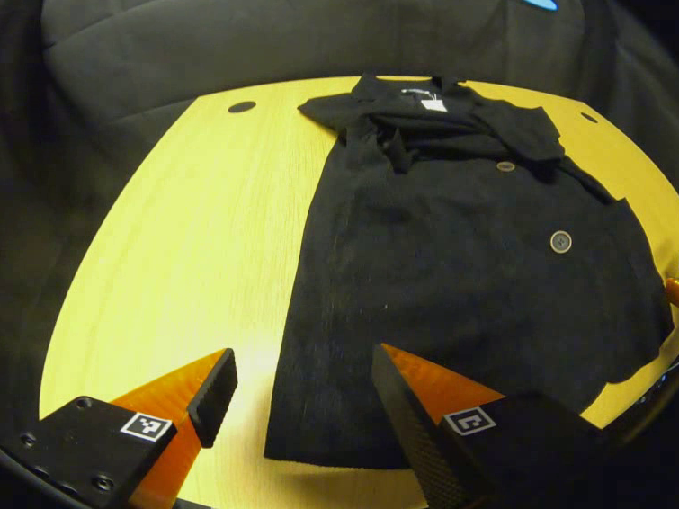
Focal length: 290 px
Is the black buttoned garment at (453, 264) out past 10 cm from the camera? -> yes
